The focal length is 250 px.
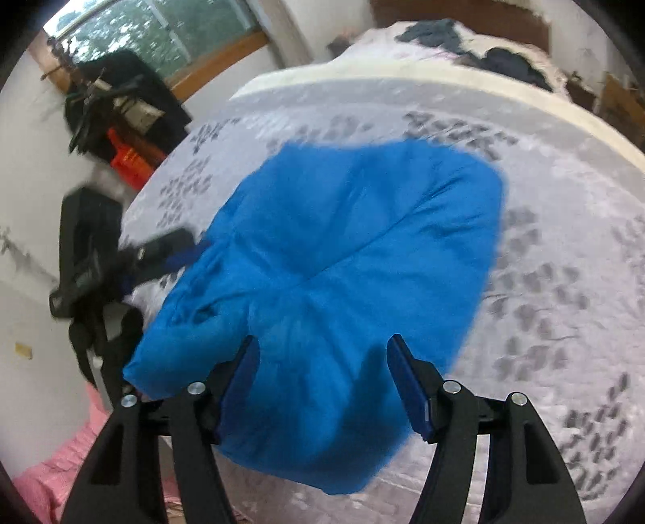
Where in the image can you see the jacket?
[343,250]

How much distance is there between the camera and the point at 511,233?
21.4 centimetres

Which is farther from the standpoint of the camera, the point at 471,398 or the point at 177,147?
the point at 177,147

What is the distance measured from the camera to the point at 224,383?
8.1 cm

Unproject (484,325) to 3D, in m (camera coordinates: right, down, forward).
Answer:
(0.151, 0.047, 0.192)

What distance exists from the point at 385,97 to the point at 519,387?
0.503 meters

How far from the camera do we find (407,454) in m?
0.168

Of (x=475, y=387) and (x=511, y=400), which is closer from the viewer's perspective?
(x=511, y=400)

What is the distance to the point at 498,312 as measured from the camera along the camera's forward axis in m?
0.192

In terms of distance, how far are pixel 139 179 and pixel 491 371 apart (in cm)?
134.2

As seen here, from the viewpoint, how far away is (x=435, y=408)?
2.64 inches

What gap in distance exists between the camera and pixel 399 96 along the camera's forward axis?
37.0 centimetres

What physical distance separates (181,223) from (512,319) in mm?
508

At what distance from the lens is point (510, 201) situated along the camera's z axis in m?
0.227

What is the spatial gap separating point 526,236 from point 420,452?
248mm

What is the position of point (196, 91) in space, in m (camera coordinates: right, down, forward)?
(-0.819, -1.199, 1.127)

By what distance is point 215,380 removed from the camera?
0.082 metres
